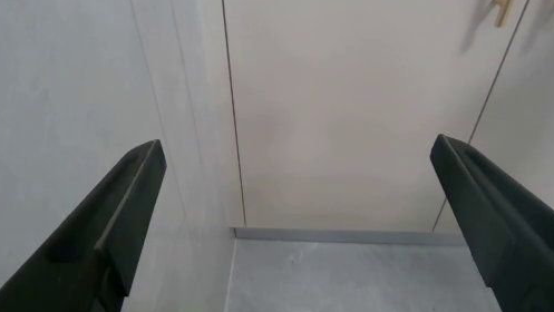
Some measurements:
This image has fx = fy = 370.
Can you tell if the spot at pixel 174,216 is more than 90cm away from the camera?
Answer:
No.
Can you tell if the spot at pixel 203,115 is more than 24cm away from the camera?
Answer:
Yes.
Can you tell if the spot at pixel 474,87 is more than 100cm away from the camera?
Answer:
No.
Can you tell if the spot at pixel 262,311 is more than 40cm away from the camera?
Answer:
Yes.
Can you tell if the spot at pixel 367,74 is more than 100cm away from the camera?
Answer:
No.
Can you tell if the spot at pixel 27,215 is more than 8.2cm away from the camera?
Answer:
Yes.
